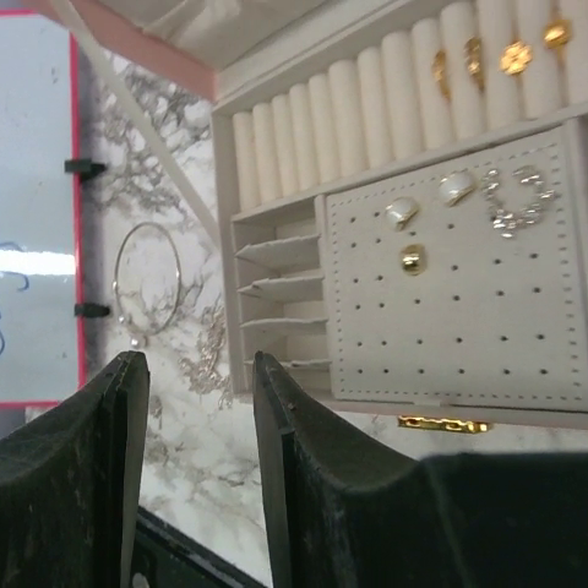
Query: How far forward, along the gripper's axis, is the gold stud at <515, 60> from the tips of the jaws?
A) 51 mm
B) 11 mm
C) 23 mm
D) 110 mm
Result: D
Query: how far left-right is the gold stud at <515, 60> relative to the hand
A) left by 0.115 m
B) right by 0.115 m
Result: B
